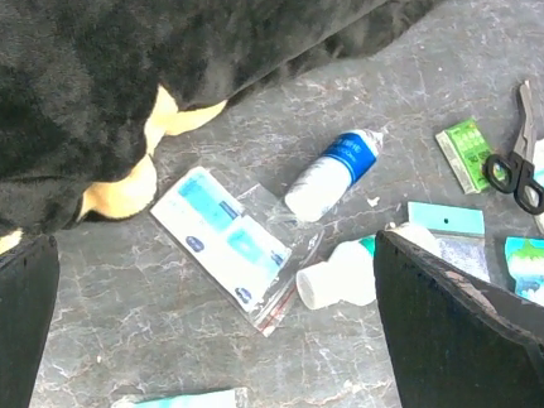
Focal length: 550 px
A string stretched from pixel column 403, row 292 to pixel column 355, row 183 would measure 0.325m.
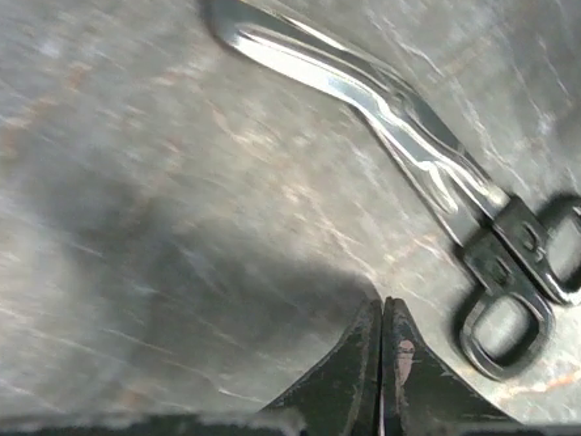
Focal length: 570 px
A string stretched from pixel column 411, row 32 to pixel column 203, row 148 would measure 0.059m.
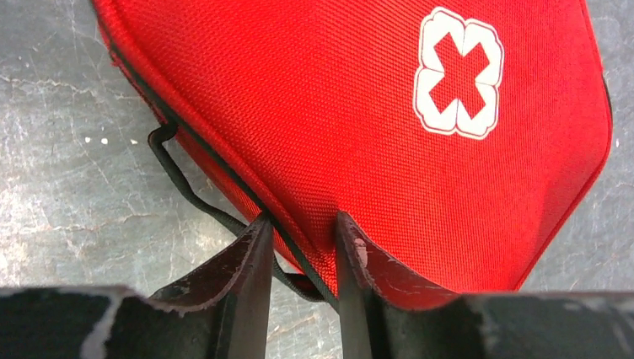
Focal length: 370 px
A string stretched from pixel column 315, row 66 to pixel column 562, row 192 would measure 0.218m.
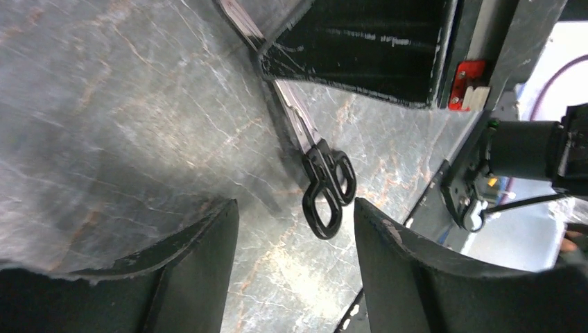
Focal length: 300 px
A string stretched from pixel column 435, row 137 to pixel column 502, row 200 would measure 0.180m.
